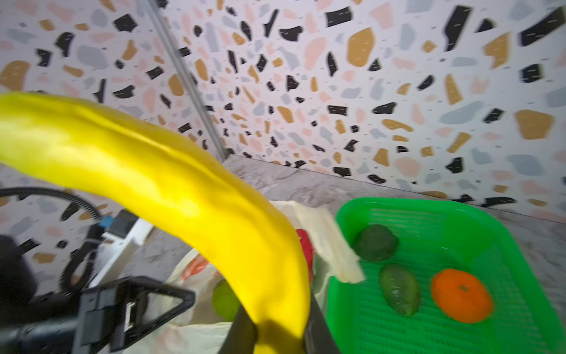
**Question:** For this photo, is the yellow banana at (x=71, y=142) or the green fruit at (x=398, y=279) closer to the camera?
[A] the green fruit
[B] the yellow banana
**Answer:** B

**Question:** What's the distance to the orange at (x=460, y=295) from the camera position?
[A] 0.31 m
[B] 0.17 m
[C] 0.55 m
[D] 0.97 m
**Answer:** A

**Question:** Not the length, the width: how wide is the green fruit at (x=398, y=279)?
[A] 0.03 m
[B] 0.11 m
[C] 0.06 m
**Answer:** C

